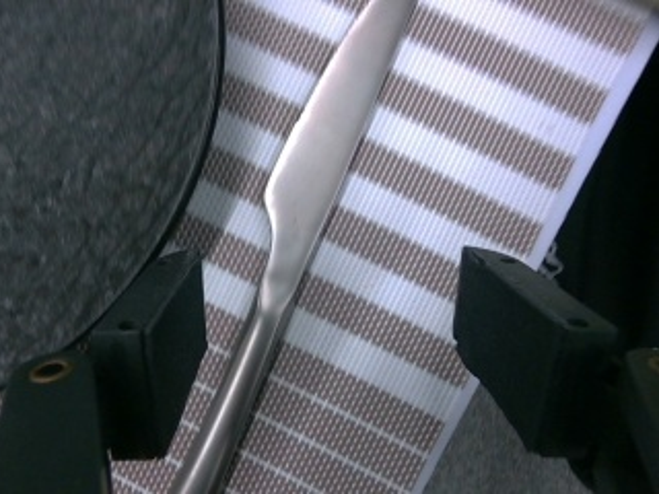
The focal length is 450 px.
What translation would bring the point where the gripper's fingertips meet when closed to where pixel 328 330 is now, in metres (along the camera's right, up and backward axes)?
(-0.002, -0.019, -0.022)

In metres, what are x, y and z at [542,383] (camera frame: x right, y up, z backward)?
(0.034, -0.022, -0.073)

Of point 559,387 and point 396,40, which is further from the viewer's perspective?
point 396,40

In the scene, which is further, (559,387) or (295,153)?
(295,153)

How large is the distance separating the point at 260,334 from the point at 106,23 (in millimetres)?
106

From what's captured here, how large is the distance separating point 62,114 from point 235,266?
0.070 metres

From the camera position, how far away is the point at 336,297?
135mm

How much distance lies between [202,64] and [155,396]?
0.304 feet

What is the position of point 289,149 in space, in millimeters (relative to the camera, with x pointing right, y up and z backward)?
(-12, 30, -134)

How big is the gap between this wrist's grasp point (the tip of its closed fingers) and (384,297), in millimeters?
29

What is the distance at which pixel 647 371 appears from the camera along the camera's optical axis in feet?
0.212

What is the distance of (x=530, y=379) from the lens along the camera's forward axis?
0.251 feet

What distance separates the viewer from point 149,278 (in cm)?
8.1

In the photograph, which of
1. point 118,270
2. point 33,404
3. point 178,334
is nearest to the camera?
point 33,404

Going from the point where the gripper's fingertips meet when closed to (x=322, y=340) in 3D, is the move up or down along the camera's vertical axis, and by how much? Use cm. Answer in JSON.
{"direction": "down", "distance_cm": 2.2}

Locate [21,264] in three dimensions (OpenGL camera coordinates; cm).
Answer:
(-9.1, -0.5, -12.4)

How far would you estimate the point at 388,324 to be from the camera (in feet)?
0.446

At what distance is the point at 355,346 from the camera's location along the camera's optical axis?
0.135 metres

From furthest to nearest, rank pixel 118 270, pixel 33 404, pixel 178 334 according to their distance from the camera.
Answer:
pixel 118 270 > pixel 178 334 > pixel 33 404

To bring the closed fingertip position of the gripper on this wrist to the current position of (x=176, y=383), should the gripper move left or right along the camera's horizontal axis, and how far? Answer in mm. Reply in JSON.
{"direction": "left", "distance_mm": 28}

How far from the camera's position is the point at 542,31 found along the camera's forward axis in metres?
0.139

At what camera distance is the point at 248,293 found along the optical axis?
13.6 cm

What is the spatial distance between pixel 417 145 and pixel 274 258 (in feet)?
0.180

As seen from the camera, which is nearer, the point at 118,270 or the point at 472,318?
the point at 472,318

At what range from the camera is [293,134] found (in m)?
0.134

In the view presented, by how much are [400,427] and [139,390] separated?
9.3cm

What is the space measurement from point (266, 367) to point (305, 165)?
0.062 metres
